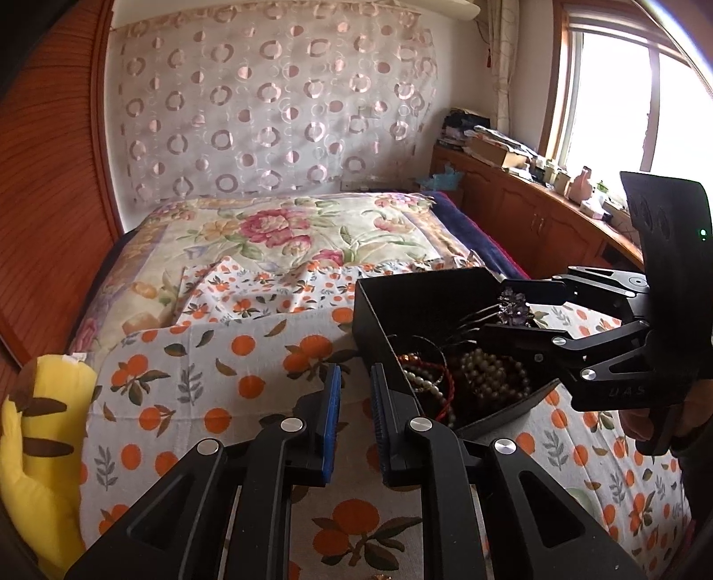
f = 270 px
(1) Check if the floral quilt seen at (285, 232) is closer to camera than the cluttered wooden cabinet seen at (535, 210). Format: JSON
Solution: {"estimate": true}
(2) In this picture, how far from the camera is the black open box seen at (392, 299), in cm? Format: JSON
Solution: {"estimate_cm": 21.7}
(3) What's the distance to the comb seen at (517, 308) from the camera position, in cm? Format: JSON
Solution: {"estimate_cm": 16.3}
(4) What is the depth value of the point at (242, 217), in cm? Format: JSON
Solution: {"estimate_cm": 100.4}
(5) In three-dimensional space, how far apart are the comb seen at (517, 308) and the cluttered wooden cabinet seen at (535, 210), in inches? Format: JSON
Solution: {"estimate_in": 57.6}
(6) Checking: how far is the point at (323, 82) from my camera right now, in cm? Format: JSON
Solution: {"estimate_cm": 137.5}
